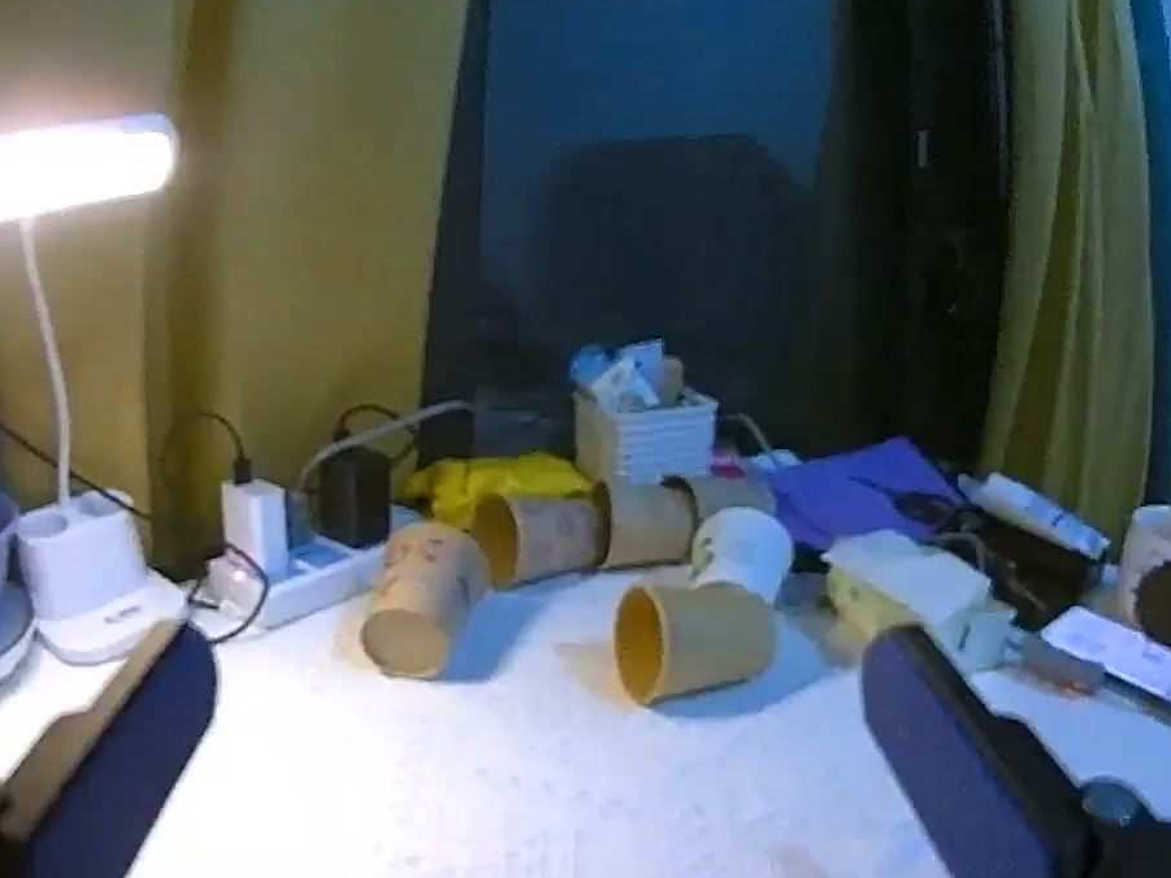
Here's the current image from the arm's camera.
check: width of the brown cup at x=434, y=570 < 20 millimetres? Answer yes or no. No
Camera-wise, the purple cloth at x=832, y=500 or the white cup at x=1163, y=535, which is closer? white cup
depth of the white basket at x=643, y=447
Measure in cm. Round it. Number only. 64
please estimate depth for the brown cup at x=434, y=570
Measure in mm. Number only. 468
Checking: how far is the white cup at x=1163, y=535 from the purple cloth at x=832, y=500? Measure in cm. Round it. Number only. 30
